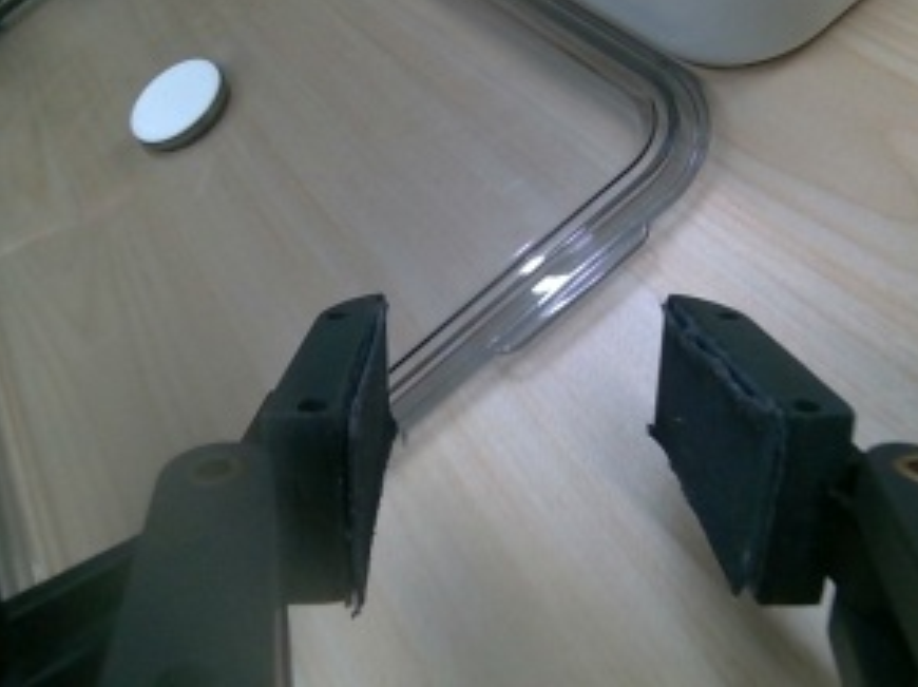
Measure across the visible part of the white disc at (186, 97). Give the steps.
Real size ≈ 3.5 cm
Endpoints: (142, 142), (216, 68)
Apparent size = √((216 - 142)² + (142 - 68)²) = 105 px
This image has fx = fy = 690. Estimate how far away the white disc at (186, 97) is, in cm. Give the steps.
Depth = focal length × real size / apparent size = 690 × 3.5 / 105 = 23.0 cm
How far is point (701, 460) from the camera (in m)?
0.085
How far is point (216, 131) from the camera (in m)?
0.222
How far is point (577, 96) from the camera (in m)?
0.177
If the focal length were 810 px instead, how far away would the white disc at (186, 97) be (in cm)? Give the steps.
Depth = focal length × real size / apparent size = 810 × 3.5 / 105 = 27.0 cm
